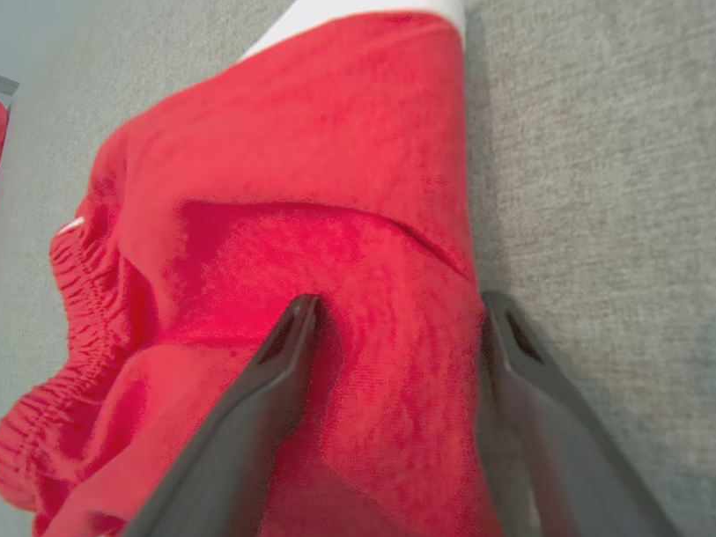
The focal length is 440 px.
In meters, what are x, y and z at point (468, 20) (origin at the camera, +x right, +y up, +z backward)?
(0.028, 0.062, -0.106)

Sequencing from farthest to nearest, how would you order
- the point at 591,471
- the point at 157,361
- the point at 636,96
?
the point at 157,361
the point at 636,96
the point at 591,471

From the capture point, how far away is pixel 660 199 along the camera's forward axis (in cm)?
7.7

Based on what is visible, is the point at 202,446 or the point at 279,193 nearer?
the point at 202,446

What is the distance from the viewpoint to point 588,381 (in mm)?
82

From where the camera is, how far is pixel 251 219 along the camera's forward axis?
4.22 inches

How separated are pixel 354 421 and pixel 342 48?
79mm

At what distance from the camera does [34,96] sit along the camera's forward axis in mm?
367

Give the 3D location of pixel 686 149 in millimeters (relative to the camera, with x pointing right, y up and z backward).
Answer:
(61, 22, -75)

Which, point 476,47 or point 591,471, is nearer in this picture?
point 591,471

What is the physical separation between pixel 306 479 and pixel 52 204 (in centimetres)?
27.6

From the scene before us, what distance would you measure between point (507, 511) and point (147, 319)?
0.115 m

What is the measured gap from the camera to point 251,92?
3.94 inches

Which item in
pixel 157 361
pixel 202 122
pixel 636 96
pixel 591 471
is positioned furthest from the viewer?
pixel 157 361

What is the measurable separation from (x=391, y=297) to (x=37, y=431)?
0.119m

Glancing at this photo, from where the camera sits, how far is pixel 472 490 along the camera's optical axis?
8.4 centimetres

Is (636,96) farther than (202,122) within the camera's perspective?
No

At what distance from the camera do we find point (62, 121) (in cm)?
29.7

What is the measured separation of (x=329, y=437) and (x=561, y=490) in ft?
0.153

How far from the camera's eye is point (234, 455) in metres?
0.068

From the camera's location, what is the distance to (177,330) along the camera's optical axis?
0.130 meters

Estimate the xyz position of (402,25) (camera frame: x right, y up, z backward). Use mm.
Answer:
(9, 52, -92)
